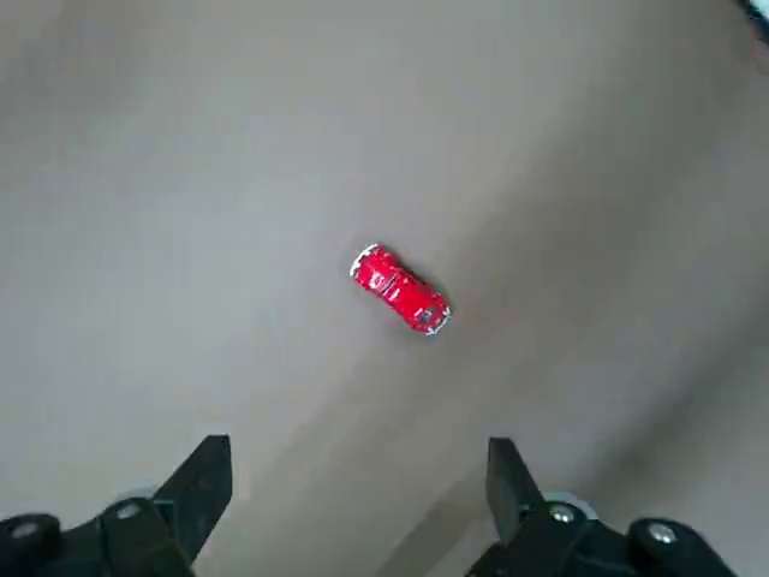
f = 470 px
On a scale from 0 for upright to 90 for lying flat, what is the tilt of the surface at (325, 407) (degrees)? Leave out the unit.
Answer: 90
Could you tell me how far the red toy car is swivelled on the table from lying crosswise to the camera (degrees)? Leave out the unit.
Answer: 38
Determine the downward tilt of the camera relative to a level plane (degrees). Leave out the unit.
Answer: 81
